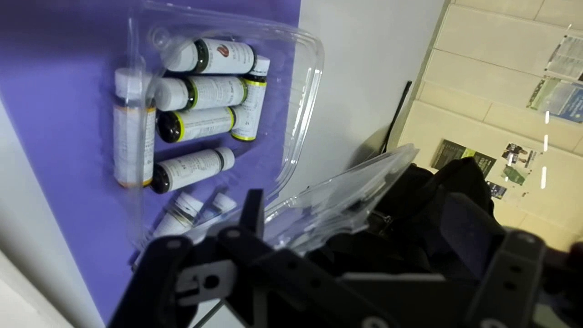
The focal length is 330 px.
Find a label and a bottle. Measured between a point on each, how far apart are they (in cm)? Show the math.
Label: at (231, 57), depth ≈ 24.8 cm
Bottle: at (181, 171), depth ≈ 25.8 cm
Gap across the image ≈ 9.4 cm
Depth gap = 25.8 - 24.8 = 1.0 cm
Distance = √(gap across the image² + depth gap²) = √(9.4² + 1.0²) = 9.5 cm
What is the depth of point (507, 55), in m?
3.617
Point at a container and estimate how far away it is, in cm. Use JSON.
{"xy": [166, 24], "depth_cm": 22.0}
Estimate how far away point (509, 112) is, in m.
3.945
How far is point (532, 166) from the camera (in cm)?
408.0
